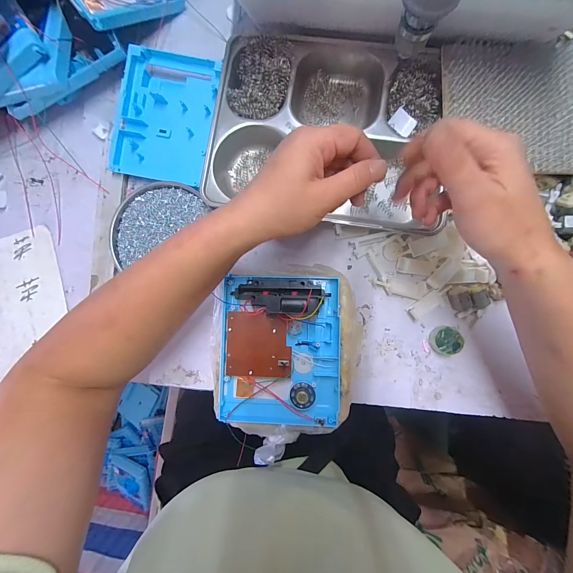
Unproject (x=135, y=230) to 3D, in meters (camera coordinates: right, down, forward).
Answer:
(-0.195, -0.072, 0.359)

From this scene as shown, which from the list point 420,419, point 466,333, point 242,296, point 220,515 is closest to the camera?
point 220,515

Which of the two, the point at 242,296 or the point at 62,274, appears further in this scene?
the point at 62,274

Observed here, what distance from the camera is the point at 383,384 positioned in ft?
1.122

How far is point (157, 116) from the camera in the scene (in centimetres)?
36.5

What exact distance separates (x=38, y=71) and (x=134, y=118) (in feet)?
0.354

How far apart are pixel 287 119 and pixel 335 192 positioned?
0.600 feet

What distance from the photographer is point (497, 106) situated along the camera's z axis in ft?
1.014

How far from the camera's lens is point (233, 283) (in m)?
0.320

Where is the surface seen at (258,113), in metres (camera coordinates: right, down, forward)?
(-0.034, -0.212, 0.340)

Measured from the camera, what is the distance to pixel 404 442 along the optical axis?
0.933 meters

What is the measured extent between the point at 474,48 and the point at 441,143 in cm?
24.5

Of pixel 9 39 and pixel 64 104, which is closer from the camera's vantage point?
pixel 9 39

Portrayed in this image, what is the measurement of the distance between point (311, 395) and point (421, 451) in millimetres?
818

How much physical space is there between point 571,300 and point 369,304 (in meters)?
0.184

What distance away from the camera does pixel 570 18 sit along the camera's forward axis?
26.5cm

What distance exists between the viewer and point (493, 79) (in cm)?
30.9

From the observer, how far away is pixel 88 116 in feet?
1.243

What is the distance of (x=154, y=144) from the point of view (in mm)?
368

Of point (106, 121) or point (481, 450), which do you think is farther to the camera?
point (481, 450)

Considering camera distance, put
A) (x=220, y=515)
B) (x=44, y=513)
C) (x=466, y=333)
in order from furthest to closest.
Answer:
(x=466, y=333), (x=220, y=515), (x=44, y=513)

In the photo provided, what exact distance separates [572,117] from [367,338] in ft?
1.093

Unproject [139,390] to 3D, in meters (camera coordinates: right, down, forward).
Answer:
(-0.495, 0.350, 0.938)
